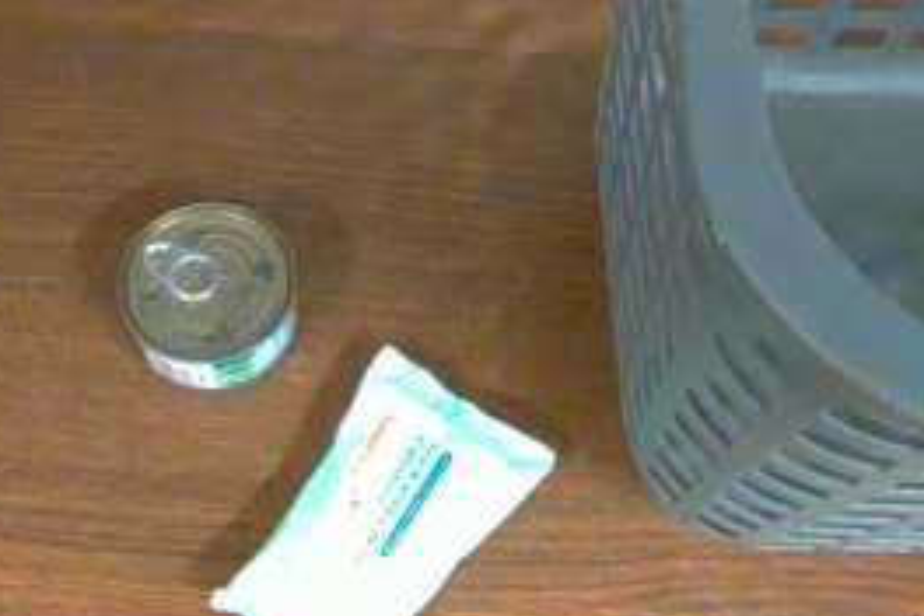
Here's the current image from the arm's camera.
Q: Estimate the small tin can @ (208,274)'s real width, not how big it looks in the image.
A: 0.074 metres.
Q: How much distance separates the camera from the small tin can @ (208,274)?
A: 0.485 metres.
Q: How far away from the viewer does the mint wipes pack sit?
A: 0.449 metres.
